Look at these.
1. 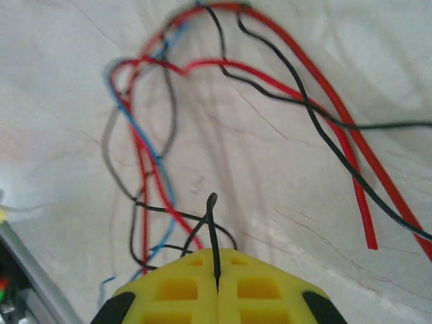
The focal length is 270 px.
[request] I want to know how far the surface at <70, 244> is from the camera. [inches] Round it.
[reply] 9
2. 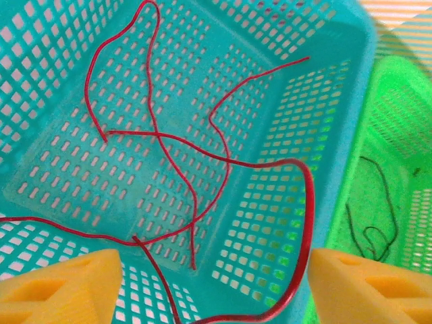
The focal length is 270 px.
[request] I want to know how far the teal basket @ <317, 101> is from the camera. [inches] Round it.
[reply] 11
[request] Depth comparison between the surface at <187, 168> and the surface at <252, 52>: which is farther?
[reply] surface at <252, 52>
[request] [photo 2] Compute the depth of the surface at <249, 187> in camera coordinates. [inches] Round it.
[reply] 11
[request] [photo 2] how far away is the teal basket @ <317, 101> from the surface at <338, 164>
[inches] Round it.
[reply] 3
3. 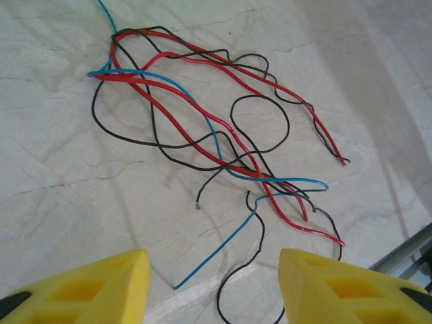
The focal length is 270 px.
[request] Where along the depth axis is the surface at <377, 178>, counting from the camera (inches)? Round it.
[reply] 12
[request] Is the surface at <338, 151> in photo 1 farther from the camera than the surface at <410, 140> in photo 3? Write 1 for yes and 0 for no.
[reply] 0
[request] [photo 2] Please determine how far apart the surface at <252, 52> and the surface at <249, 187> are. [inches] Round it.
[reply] 7
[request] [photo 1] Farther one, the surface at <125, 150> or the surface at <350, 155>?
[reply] surface at <125, 150>
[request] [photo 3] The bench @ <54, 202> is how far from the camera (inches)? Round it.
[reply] 6
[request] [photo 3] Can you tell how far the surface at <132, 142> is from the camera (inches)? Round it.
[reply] 7
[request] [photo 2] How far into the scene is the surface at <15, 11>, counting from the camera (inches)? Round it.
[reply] 6
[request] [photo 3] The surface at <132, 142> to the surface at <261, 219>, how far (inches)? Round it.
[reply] 5
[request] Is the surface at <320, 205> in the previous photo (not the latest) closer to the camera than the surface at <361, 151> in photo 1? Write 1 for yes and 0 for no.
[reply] 0
